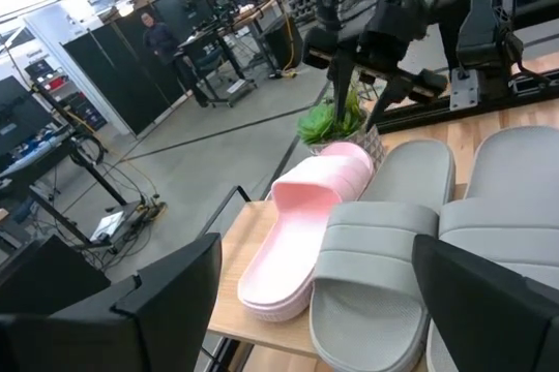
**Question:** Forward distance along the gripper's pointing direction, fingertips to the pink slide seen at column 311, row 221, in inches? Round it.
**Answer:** 11 in or so.

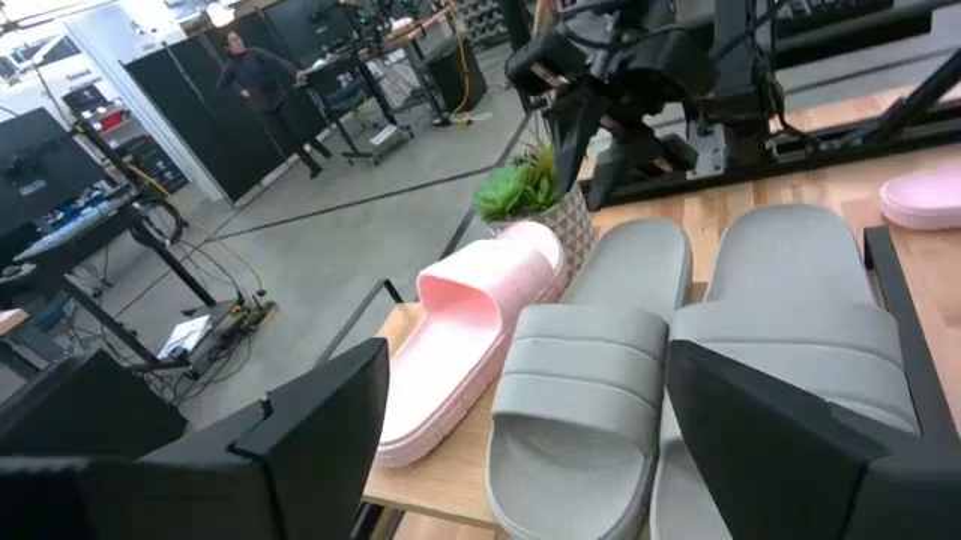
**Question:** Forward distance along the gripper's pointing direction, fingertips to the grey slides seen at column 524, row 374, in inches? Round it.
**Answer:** 6 in or so.

